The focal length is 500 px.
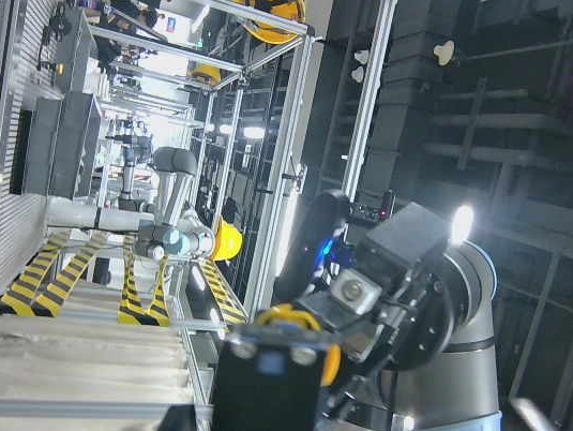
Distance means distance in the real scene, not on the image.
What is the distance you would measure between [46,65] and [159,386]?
5.391 ft

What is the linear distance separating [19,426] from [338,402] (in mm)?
2078

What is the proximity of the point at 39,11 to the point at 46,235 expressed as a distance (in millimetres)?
1399

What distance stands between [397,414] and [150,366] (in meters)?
2.609

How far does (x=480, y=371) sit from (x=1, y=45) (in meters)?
1.652

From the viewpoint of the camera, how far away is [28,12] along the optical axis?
5.338 ft

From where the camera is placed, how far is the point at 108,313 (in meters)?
2.031

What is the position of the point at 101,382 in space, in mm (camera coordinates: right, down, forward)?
(-944, 850, 2547)

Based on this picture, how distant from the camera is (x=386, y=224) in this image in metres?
0.243

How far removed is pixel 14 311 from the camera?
166.8cm

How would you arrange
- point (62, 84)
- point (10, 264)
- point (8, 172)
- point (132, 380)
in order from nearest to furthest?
1. point (8, 172)
2. point (10, 264)
3. point (62, 84)
4. point (132, 380)

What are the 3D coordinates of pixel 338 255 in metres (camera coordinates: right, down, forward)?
(0.036, 0.028, 0.341)

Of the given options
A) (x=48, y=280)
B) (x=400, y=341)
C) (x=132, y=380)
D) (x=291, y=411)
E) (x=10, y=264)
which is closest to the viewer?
(x=291, y=411)

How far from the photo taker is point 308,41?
1.841m

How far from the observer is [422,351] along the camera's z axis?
288 millimetres

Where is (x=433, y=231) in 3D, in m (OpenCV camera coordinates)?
(0.074, 0.008, 0.246)

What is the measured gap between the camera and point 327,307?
210mm

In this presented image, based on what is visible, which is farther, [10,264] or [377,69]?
[10,264]

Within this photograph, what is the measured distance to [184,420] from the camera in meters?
0.132

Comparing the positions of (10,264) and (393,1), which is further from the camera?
(10,264)

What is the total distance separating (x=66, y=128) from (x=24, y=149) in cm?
15.8

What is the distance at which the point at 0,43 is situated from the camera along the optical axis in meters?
1.536

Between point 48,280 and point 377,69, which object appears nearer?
point 377,69
